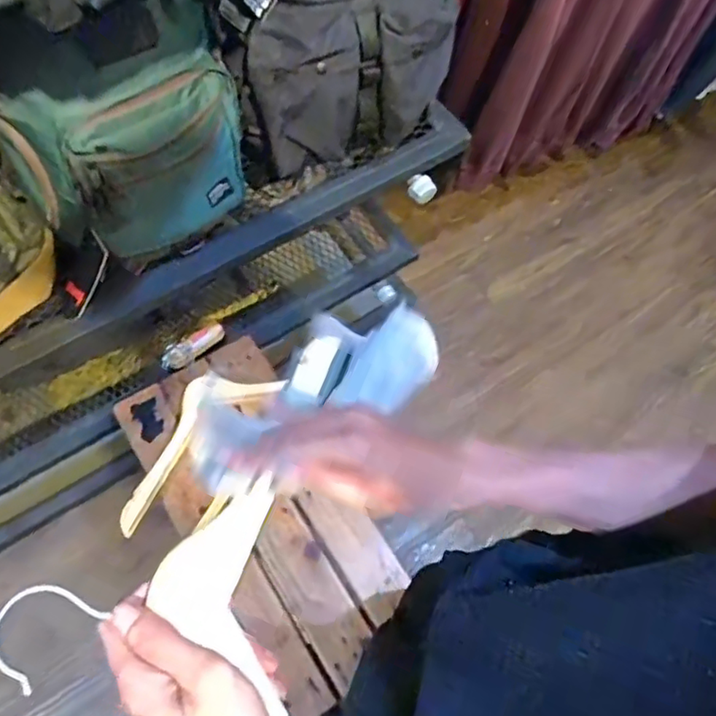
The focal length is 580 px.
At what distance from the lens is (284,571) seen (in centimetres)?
90.6

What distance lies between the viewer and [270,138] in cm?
79.3

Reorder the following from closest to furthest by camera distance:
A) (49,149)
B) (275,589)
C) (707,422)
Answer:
(49,149) → (275,589) → (707,422)

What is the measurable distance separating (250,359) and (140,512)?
0.320m

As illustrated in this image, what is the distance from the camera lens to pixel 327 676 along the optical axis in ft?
2.902

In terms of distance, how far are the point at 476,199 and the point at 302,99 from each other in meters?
1.087

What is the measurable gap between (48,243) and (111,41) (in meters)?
0.317

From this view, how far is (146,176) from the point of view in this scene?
0.698 meters

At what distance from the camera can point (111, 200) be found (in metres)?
0.690

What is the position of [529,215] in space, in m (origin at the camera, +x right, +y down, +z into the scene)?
(0.494, -0.413, 1.687)

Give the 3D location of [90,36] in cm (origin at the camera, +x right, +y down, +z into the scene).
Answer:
(-27.3, -32.7, 56.8)

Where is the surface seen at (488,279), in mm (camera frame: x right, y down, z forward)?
(362, -221, 1635)

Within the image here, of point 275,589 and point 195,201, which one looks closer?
point 195,201

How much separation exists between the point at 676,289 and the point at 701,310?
19.1cm

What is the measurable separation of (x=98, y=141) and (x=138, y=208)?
4.57 inches

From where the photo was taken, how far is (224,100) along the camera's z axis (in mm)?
699

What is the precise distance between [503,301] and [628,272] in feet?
1.578

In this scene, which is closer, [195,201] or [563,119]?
[195,201]

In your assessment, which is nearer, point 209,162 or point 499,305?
point 209,162

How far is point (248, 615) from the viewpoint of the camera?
34.92 inches

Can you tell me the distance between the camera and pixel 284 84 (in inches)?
28.70

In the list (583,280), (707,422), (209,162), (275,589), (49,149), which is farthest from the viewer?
(583,280)

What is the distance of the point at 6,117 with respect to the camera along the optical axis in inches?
24.06
